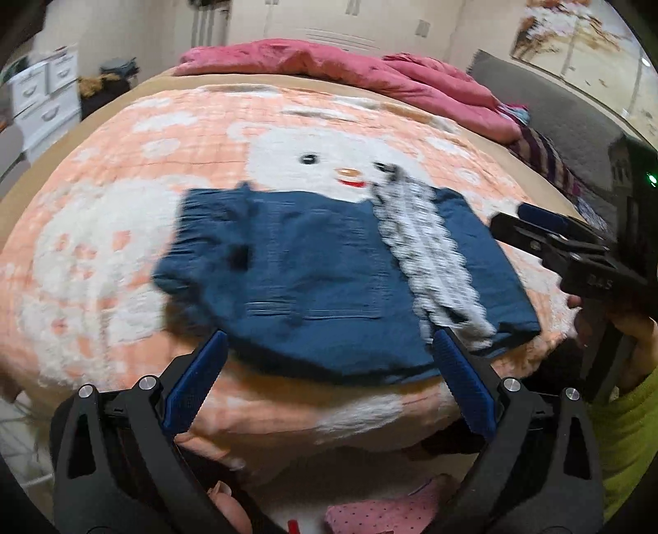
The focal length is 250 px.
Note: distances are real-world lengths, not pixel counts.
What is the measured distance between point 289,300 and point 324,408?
8.4 cm

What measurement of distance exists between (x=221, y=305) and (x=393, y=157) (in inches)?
15.49

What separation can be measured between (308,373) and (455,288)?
143 millimetres

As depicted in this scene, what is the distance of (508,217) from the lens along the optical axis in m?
0.132

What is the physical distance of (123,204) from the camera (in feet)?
0.691

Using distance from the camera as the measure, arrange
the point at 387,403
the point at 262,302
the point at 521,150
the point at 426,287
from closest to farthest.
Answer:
the point at 262,302, the point at 387,403, the point at 426,287, the point at 521,150

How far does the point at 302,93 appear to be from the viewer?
1.922ft

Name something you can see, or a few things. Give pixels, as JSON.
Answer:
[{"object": "white lace strip", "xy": [428, 255]}]

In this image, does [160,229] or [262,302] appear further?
[160,229]

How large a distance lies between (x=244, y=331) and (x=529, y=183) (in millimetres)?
906

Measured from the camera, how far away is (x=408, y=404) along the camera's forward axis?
172mm

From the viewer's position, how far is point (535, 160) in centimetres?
81.6

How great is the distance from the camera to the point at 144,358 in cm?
13.6

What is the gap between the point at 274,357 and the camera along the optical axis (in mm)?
137

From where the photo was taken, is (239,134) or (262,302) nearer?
(262,302)

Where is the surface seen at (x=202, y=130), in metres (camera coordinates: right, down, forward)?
(-0.216, -0.226, 0.352)

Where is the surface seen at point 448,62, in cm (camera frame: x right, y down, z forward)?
(139.0, -232.0, 200.4)

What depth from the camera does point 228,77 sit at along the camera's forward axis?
2.348 ft
